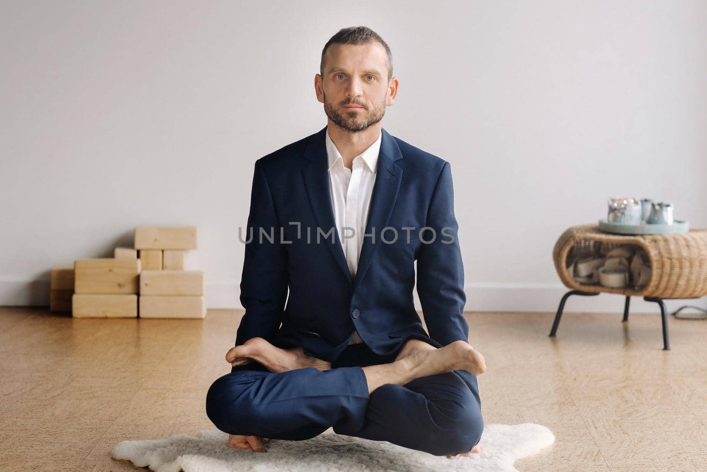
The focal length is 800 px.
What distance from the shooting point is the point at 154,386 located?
2809mm

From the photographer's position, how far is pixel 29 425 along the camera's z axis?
93.4 inches

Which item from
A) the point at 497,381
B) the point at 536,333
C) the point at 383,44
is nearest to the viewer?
the point at 383,44

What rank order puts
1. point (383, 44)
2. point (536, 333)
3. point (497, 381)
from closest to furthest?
point (383, 44), point (497, 381), point (536, 333)

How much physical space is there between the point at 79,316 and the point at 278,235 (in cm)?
216

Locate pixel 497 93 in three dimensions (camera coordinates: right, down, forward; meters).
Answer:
(0.75, -0.74, 4.12)

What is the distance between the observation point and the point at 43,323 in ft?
12.4

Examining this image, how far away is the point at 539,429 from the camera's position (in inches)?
93.8

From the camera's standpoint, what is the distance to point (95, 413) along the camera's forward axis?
2497 millimetres

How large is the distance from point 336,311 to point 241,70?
232cm

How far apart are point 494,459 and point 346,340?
1.70ft

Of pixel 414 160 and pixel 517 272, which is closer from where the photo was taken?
pixel 414 160

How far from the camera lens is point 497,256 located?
4.22m

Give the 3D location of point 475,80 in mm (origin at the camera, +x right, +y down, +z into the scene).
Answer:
(632, -801, 4110)

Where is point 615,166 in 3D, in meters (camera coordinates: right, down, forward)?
(1.36, -0.36, 4.15)

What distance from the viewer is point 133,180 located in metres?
4.15

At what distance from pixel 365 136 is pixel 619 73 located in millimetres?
2467

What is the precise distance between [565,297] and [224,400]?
7.24 feet

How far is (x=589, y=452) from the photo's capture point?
2.25 m

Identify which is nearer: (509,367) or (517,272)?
(509,367)

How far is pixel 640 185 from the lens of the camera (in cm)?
416

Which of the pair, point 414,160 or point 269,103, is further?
point 269,103

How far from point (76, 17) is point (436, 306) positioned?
288cm
